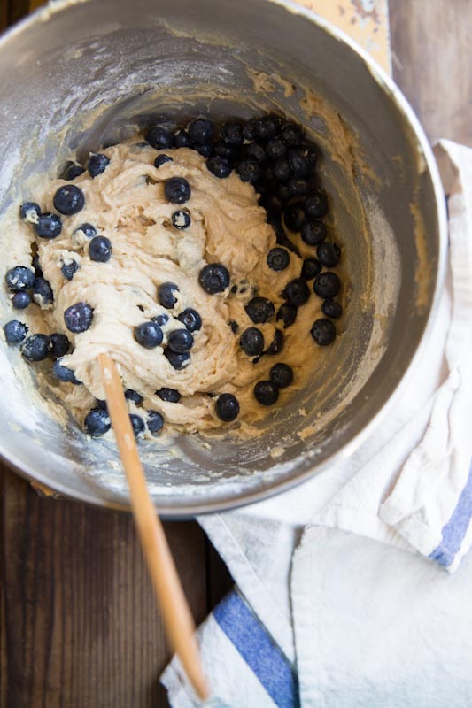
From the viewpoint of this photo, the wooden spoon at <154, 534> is 46.8 centimetres away.
